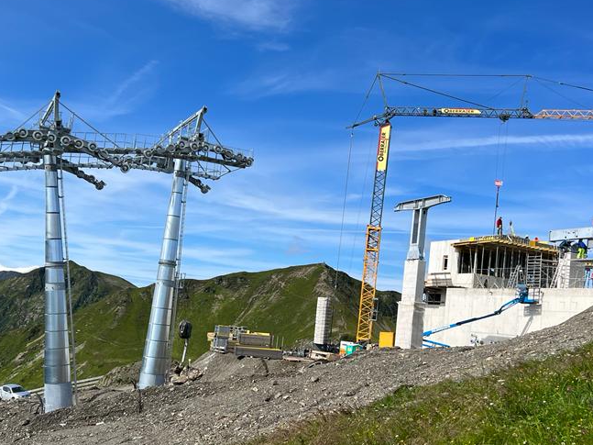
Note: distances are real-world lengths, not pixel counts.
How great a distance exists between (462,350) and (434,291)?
2814 centimetres

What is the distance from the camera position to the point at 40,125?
111 feet

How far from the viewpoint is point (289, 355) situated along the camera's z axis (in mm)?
45057

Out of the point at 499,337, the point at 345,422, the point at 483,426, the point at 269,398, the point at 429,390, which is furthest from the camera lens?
the point at 499,337

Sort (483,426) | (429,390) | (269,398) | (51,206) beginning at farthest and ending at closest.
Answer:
(51,206)
(269,398)
(429,390)
(483,426)

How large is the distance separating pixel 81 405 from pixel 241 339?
20343 millimetres

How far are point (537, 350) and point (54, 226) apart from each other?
24281mm

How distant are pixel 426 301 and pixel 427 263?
3318 millimetres

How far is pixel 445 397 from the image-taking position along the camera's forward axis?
14.9 m

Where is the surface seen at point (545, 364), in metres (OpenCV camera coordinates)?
(6.38, 3.66, 16.15)

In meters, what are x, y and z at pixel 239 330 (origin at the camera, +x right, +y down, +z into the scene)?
(-4.59, 8.73, 49.81)

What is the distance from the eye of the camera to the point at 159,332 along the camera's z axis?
34.4 m

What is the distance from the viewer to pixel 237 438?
1799cm

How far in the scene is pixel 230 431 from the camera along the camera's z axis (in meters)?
19.2

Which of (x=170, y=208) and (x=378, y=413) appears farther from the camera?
(x=170, y=208)

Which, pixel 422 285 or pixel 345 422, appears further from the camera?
pixel 422 285

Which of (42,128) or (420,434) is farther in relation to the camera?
(42,128)

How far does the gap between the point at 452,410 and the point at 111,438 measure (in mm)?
13693

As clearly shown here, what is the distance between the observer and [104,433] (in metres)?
22.9

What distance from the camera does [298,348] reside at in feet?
174

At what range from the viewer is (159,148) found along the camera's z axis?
3599cm

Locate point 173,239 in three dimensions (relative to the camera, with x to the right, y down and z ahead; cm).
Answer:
(-694, 101, 3488)

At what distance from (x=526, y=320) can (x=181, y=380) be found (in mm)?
24329
